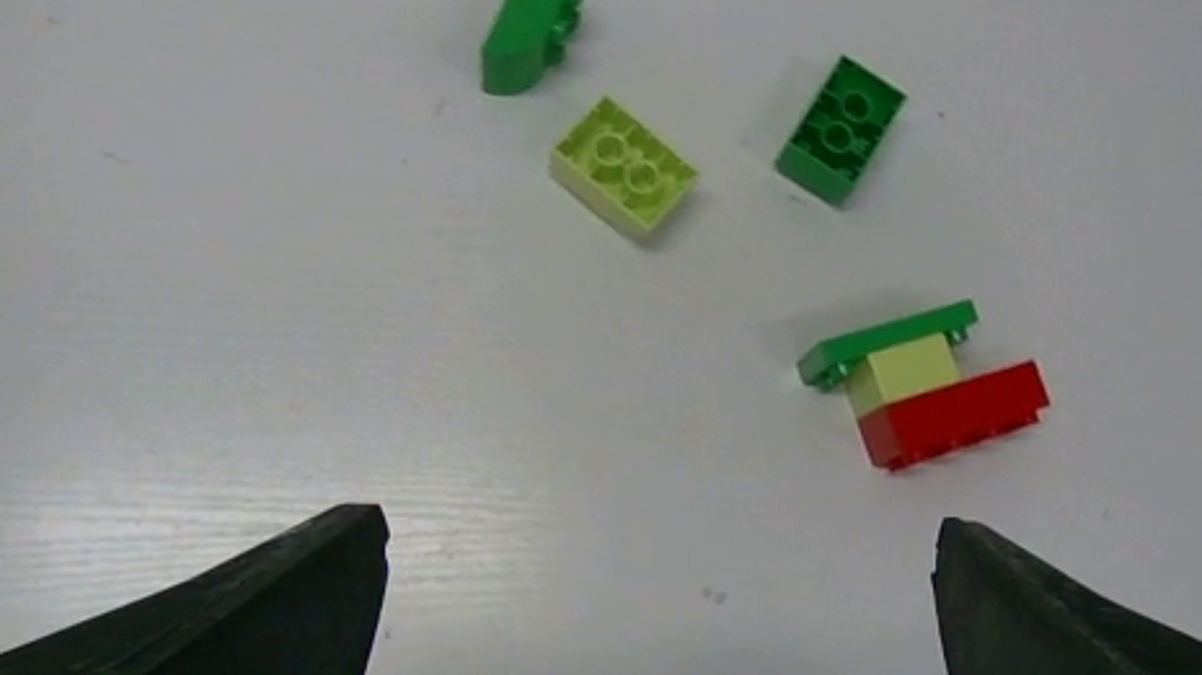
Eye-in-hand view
Q1. Dragging the yellow-green brick at (898, 373) to the right in the image: toward the centre or away from the centre?
[a] toward the centre [b] away from the centre
A1. [b] away from the centre

Q2. Which of the red lego at (906, 433) or the green studded plastic brick at (836, 140) survives longer if the picture is cropped downward from its top?
[a] the red lego [b] the green studded plastic brick
A2. [a] the red lego

Q3. Would the red lego at (906, 433) be right of centre in a horizontally flipped copy of this image?
[a] yes [b] no
A3. [b] no

Q4. If the green lego at (825, 368) were slid sideways to the nearer side edge of the photo, which edge would it reach, right or left?
[a] right [b] left
A4. [a] right

Q5. If a printed copy of the photo were rotated by 180 degrees twice, where would the red lego at (906, 433) be, right or left?
[a] right [b] left
A5. [a] right

